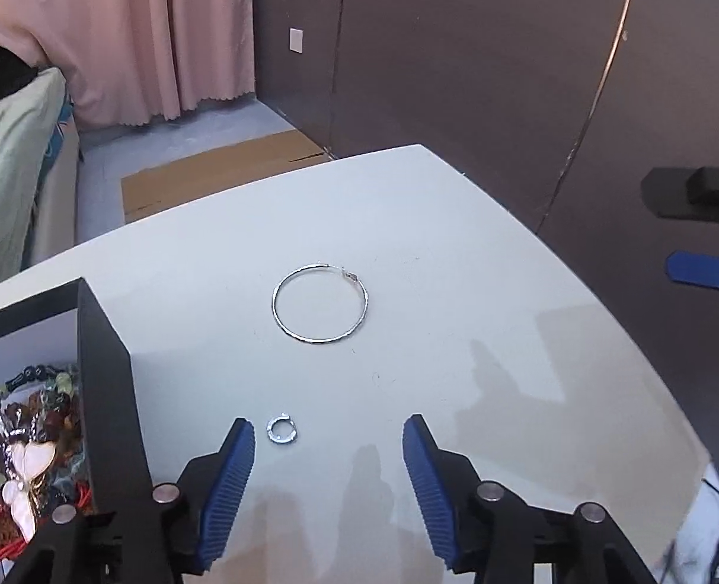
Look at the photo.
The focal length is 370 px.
- From this vantage point, how far off is the point at 169,176? Round it.
- approx. 1.05m
- From this vantage point, how far off is the point at 564,102? Round it.
- approx. 0.47m
- From this vantage point, how far off is the point at 573,245? Round it.
- approx. 0.57m
- From this vantage point, how far off is the point at 149,511? Round it.
- approx. 0.06m
- From this vantage point, how far off is the point at 28,345? Round it.
- approx. 0.11m
- From this vantage point, how far off is the point at 449,369? Round it.
- approx. 0.18m
